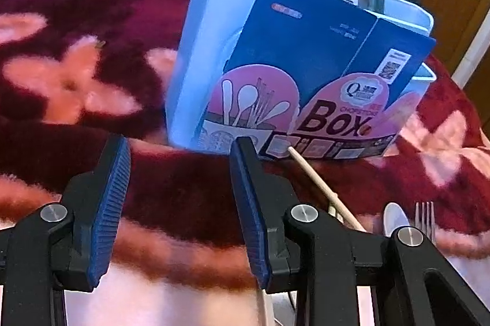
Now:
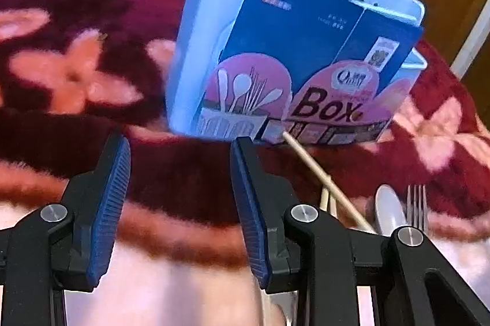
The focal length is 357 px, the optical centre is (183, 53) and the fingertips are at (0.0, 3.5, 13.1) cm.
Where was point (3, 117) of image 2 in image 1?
out of view
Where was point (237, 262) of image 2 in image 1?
[240, 285]
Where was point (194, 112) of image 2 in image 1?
[196, 125]
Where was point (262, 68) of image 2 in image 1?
[269, 79]
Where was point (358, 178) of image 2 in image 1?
[364, 194]
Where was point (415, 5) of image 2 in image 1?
[424, 16]
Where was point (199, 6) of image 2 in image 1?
[204, 12]
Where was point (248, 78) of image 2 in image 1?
[254, 89]
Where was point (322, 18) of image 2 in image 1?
[334, 27]
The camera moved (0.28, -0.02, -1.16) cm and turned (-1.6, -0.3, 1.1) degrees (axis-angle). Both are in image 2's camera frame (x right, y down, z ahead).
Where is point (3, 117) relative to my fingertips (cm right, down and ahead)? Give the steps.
In image 1: out of view, so can't triangulate
Depth by eye ≈ 20.5 cm
Right of the camera ≈ -11.5 cm
Down from the camera ≈ 4.1 cm
From the fingertips = (right, down, depth) - fingertips = (-11.5, 4.1, 20.5) - (0.0, 3.5, 13.1) = (-11.5, 0.6, 7.4) cm
Would closing now pinch that exact spot? no
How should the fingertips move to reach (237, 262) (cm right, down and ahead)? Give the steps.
In image 1: (240, 285)
Lens distortion: too large to triangulate
Depth by eye ≈ 15.9 cm
Right of the camera ≈ 2.8 cm
Down from the camera ≈ 10.8 cm
From the fingertips = (right, down, depth) - fingertips = (2.8, 10.8, 15.9) - (0.0, 3.5, 13.1) = (2.8, 7.3, 2.8) cm
Would closing now pinch that exact spot? no
